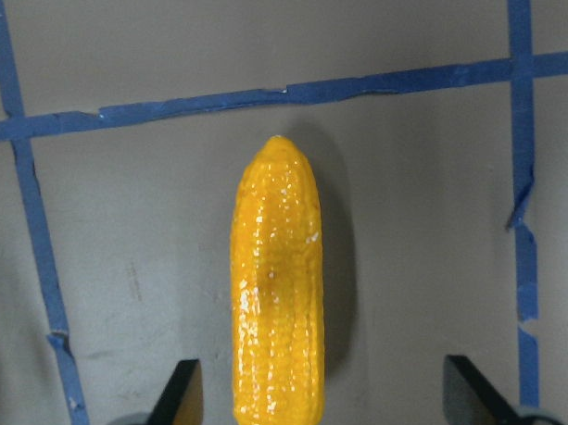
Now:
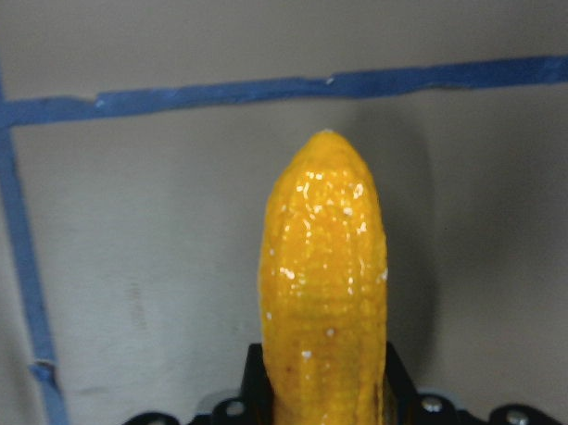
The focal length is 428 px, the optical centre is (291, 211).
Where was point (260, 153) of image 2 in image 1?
[231, 151]
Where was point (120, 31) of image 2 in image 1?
[116, 58]
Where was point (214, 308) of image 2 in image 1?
[198, 281]
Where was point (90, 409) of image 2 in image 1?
[98, 372]
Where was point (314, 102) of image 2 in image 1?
[272, 109]
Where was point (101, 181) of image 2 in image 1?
[103, 178]
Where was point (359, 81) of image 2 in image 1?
[308, 91]
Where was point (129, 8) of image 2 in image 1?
[122, 40]
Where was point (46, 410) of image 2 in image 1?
[61, 374]
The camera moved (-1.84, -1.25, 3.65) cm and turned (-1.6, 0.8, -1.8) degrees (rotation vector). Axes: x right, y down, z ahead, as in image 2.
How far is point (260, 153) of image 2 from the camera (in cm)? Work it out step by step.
Same point in image 1: (231, 151)
Lens distortion: small
Corrected for the turn = (231, 151) rotated by (1.6, -0.8, 1.8) degrees = (227, 137)
Shift in x = 227 - 260 = -33 px
Pixels from centre = 227 - 291 = -64 px
Depth = (focal length × move right - pixels from centre × move ahead) / shift = (428 × (-1.84) - (-64) × 3.65) / (-33) = (-787.52 - (-233.6)) / (-33) = -553.92 / (-33) = 16.8 cm
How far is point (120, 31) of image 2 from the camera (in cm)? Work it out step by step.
Same point in image 1: (116, 58)
Lens distortion: small
Corrected for the turn = (116, 58) rotated by (1.6, -0.8, 1.8) degrees = (112, 38)
Shift in x = 112 - 120 = -8 px, too small to triangulate
Depth by eye ≈ 15.7 cm
